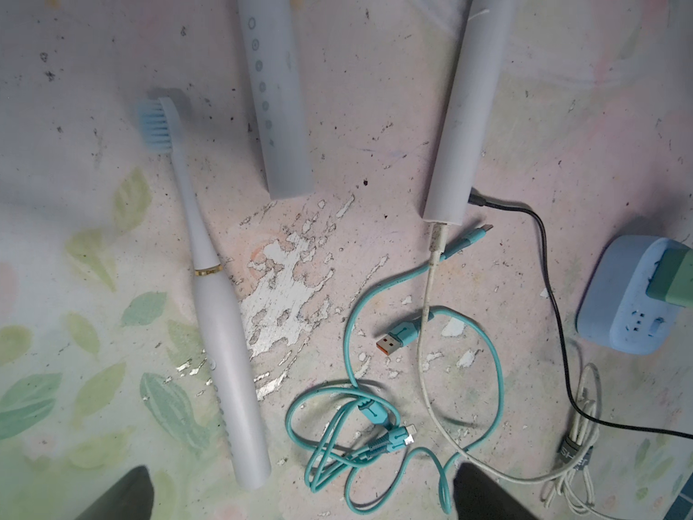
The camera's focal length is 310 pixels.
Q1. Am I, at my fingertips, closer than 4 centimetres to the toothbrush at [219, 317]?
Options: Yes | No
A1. No

